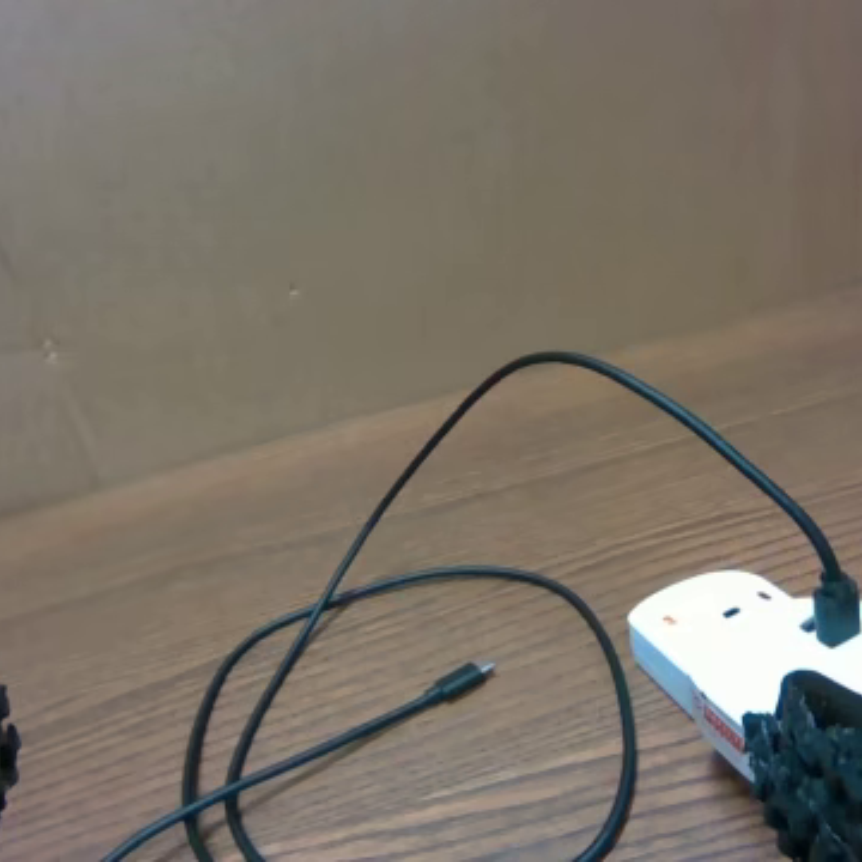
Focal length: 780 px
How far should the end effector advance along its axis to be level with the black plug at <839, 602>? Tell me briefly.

Something like 13.9 cm.

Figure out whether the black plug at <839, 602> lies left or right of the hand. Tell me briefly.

Right, I think.

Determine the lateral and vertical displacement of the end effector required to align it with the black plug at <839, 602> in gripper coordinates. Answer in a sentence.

It's 14.6 cm to the right and 8.8 cm down.

